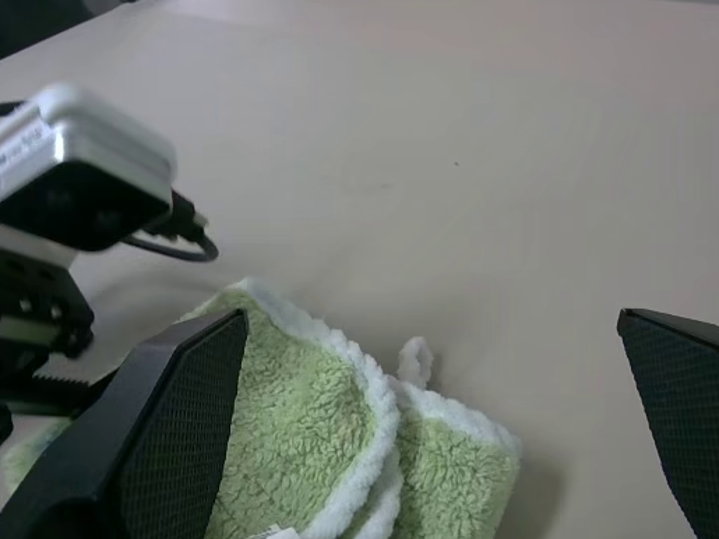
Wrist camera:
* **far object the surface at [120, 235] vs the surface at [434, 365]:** the surface at [434, 365]
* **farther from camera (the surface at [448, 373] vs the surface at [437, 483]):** the surface at [448, 373]
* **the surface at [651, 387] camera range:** 9 centimetres
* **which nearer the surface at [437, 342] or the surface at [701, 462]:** the surface at [701, 462]
